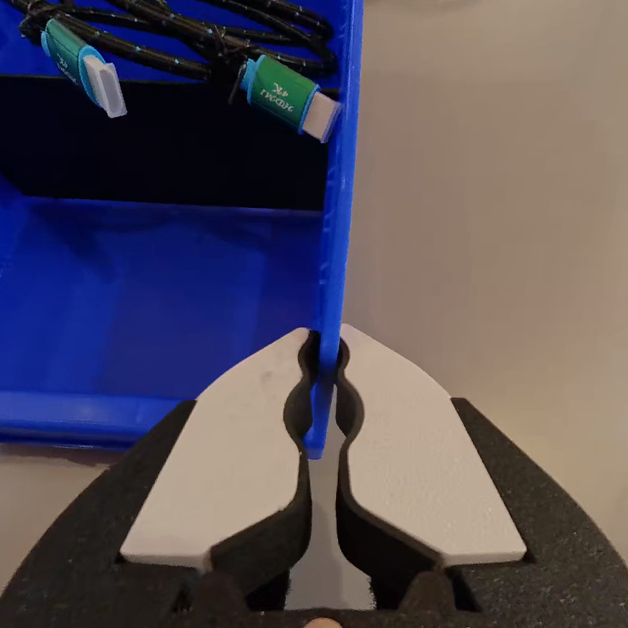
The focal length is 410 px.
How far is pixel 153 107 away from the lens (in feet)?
0.668

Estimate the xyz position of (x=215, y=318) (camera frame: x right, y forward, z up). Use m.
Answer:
(-0.053, 0.229, -0.005)

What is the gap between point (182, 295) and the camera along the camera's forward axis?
23.7 centimetres

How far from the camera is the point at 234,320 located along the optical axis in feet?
0.750

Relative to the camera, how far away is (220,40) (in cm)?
17.6

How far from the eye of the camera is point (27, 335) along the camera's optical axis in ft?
0.751

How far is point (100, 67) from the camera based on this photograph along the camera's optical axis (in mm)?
158

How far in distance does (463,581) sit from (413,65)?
35.7 centimetres

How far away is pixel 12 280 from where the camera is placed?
0.247 meters

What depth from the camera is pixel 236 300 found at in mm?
234

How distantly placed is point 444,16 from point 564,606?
0.417 meters

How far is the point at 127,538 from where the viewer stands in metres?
0.062

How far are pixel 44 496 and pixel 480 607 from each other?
20.7cm

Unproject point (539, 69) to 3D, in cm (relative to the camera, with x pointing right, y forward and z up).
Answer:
(16.6, 32.5, 17.5)

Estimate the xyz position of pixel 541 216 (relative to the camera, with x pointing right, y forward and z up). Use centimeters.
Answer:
(13.9, 25.8, 5.6)
